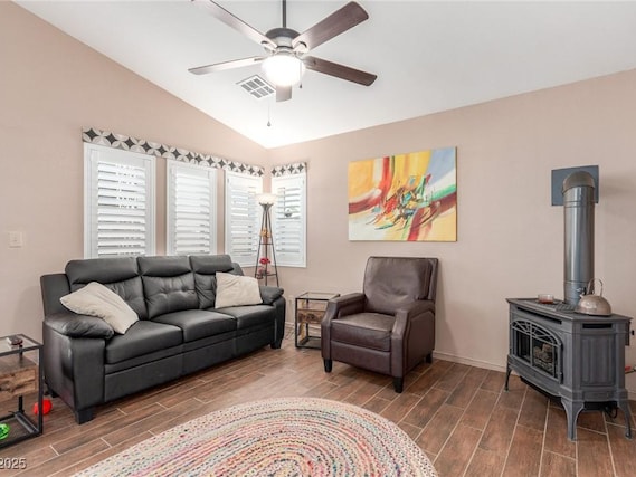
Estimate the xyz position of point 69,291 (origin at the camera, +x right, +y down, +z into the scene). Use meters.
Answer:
(-2.10, 0.45, 2.87)

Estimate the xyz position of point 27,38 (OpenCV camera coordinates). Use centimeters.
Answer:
(-246, -169, 286)

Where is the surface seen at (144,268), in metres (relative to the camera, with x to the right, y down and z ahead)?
(-1.76, 0.31, 3.43)

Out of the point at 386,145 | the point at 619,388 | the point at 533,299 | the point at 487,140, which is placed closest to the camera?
the point at 619,388

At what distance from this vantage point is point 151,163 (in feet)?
12.3

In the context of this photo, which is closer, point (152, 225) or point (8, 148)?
point (8, 148)

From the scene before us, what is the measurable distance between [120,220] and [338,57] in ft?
8.77

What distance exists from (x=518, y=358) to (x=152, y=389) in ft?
10.1

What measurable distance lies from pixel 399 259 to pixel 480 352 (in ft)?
3.97

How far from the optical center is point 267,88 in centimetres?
357

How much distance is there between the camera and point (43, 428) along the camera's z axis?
2.25 metres

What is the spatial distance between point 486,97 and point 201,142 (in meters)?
3.26

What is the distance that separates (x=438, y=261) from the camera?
3.57 metres

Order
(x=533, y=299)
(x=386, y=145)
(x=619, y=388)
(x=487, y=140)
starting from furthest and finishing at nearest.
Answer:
(x=386, y=145) → (x=487, y=140) → (x=533, y=299) → (x=619, y=388)

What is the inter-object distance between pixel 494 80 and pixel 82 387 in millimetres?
4069

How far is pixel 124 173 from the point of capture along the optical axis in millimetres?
3526

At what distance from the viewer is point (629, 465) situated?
1.90 metres

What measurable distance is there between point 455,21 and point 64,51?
337 centimetres

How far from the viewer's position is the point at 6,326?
277 centimetres

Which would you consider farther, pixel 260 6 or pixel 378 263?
pixel 378 263

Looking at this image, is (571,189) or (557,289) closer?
(571,189)

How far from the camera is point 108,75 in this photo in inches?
133

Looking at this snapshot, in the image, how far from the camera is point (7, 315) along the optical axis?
2.78 m
